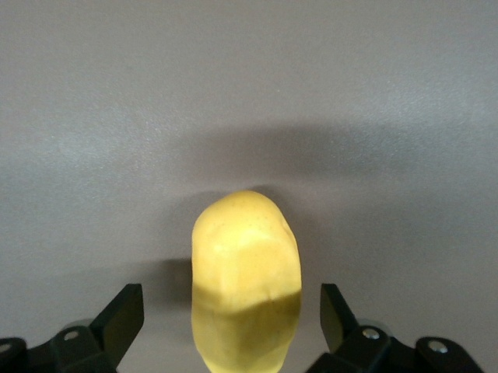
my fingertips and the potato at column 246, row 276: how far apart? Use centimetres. 5
